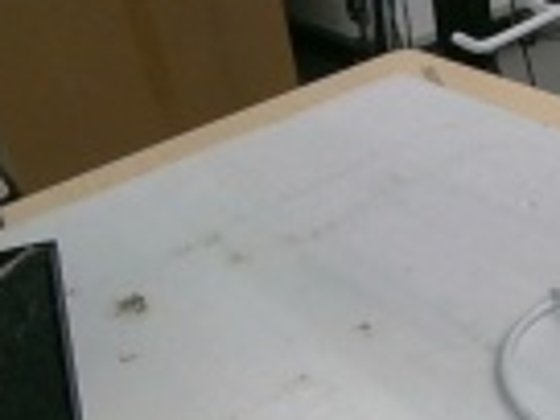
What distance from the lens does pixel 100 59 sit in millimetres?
2327

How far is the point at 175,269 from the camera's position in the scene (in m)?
0.616

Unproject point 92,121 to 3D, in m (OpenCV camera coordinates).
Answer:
(-0.466, -0.223, 2.368)

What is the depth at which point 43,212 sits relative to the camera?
2.478ft

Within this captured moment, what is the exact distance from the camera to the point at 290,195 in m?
0.681

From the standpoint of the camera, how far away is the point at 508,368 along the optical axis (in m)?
0.440

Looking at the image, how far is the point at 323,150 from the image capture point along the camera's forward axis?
742 millimetres

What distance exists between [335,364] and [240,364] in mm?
55

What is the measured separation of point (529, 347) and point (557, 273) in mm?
73

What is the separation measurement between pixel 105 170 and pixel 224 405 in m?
0.382

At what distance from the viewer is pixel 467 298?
0.507m

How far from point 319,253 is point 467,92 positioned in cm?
28.0

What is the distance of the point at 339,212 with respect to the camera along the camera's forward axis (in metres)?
0.641

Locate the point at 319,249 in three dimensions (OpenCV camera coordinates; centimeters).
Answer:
(2.8, 2.6, 59.9)

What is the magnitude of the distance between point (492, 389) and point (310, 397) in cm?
9.4

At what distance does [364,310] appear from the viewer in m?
0.521

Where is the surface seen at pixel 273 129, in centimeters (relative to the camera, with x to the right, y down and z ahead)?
(-0.3, -7.1, 80.9)
